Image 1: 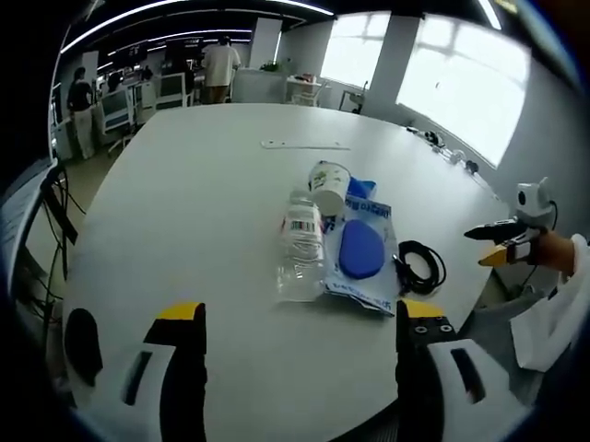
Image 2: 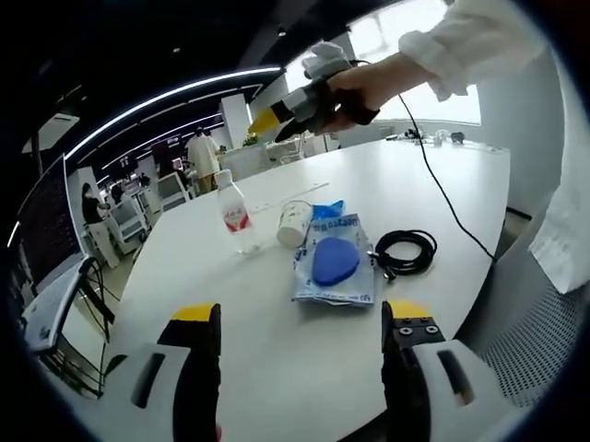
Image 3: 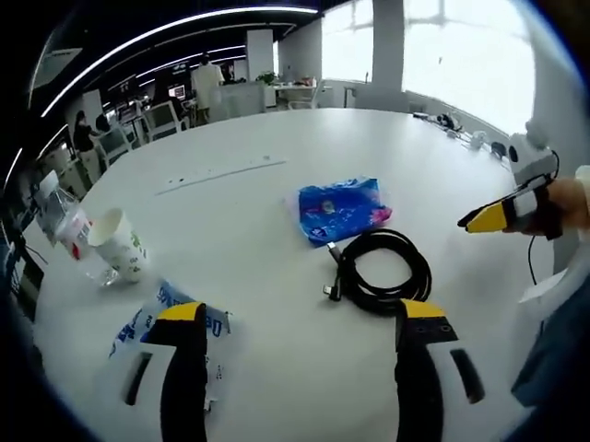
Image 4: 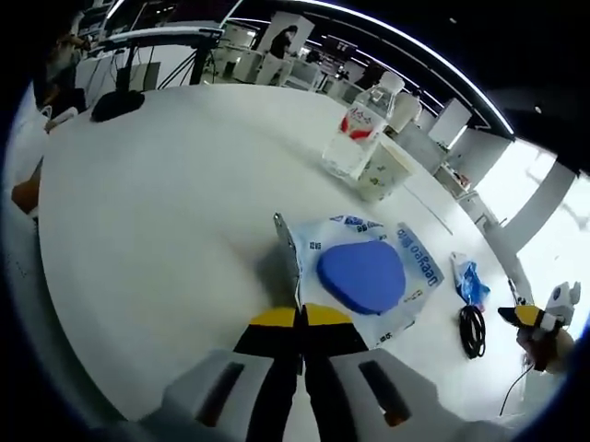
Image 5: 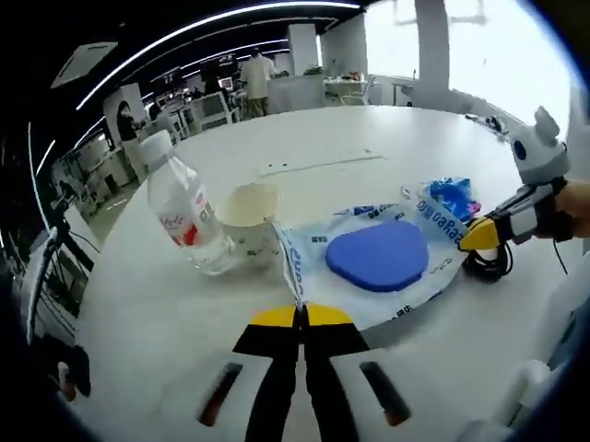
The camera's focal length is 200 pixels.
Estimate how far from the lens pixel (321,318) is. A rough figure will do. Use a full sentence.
Relative to the camera, pixel (321,318) sits at a depth of 83 millimetres.
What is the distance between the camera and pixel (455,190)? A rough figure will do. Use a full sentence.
The z-distance from the camera to pixel (455,190) is 258 millimetres.
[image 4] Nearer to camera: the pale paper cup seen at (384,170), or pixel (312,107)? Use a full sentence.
Of the pale paper cup seen at (384,170) and pixel (312,107), the shallower in depth is the pale paper cup seen at (384,170).
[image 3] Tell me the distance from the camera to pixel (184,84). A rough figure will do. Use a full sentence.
Along the camera's viewing axis, pixel (184,84) is 2199 millimetres out.
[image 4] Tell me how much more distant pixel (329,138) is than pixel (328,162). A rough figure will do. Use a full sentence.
The extra depth of pixel (329,138) over pixel (328,162) is 123 millimetres.
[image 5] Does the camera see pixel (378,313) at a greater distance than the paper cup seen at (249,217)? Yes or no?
No.
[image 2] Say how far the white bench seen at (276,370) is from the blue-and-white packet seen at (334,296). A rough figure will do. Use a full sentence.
Taking depth into account, the white bench seen at (276,370) and the blue-and-white packet seen at (334,296) are 117 millimetres apart.
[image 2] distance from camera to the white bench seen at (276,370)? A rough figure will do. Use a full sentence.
Along the camera's viewing axis, the white bench seen at (276,370) is 167 millimetres out.
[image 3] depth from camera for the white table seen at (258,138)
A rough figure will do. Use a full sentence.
Looking through the camera, the white table seen at (258,138) is about 532 millimetres away.
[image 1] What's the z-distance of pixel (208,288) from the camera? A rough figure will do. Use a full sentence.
The range from the camera to pixel (208,288) is 202 millimetres.
